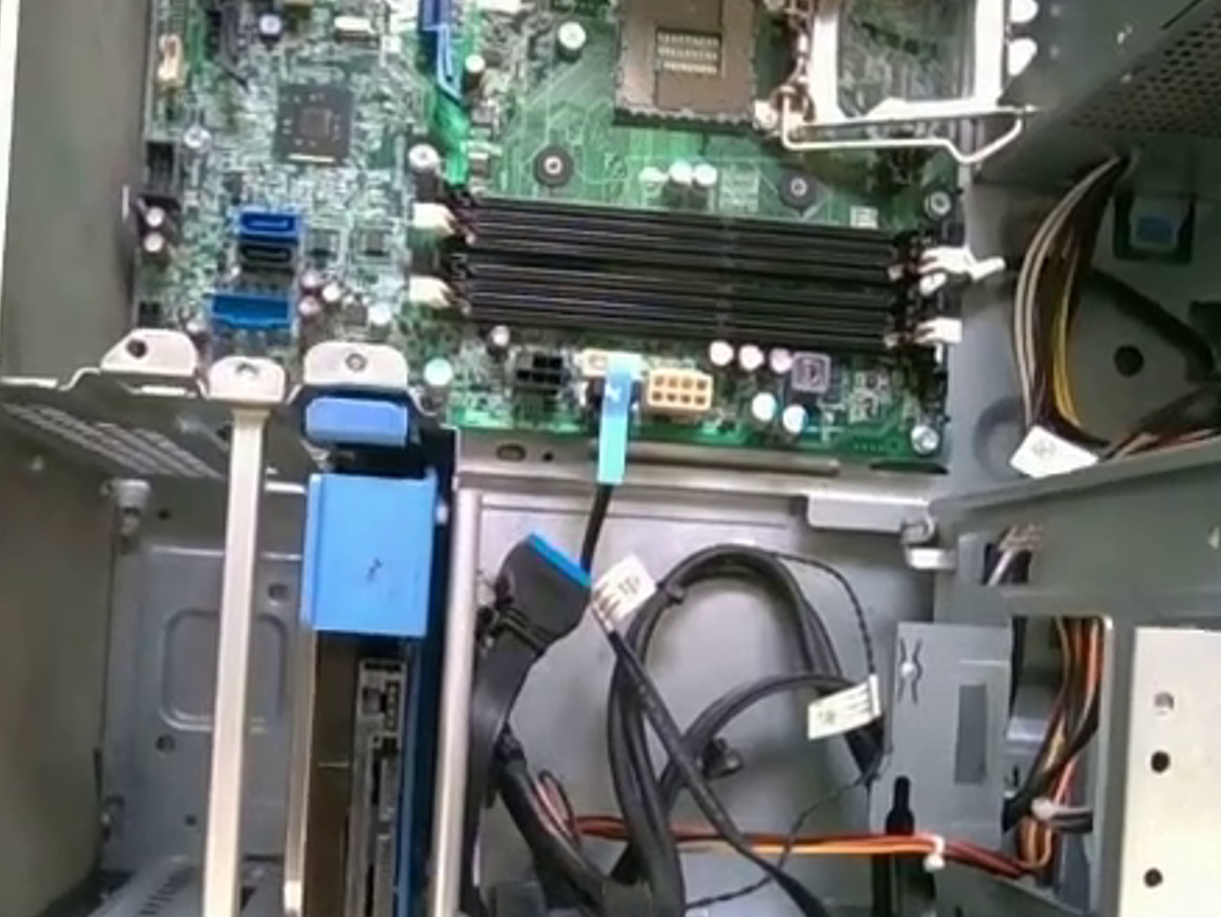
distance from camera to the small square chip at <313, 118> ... 32.4 centimetres
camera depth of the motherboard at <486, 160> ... 32.8 centimetres
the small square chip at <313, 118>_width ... 2.1 centimetres
